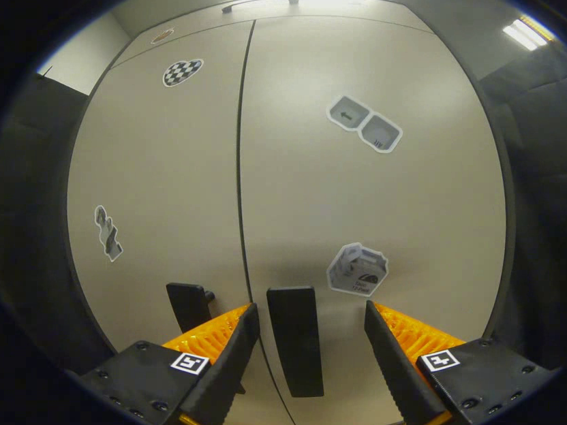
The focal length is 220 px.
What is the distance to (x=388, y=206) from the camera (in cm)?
15.0

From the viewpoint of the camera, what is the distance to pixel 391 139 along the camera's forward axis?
0.493 feet

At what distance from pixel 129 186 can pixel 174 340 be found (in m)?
0.165

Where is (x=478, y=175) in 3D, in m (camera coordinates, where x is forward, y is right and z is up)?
(0.138, 0.177, 0.040)

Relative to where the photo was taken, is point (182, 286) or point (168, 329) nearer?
point (182, 286)

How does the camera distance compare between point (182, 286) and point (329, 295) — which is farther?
point (329, 295)

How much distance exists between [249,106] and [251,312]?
0.609 feet

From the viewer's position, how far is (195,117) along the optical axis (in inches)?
6.66

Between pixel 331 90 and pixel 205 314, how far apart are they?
21.9 cm

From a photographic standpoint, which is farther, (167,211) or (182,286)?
(167,211)

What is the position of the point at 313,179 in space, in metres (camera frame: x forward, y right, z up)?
(0.157, 0.022, 0.028)

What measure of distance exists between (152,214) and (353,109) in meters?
0.200

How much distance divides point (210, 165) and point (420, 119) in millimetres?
184

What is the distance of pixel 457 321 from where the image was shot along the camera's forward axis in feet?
0.453

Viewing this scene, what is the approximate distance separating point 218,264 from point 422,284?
6.67 inches

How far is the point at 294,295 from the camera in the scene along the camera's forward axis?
124 mm

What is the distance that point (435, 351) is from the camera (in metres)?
0.061

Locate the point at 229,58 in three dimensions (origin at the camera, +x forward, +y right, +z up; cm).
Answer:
(16.8, -6.4, 18.2)

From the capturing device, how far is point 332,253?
0.155 m

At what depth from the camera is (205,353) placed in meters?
0.079

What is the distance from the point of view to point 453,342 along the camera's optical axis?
6.2cm
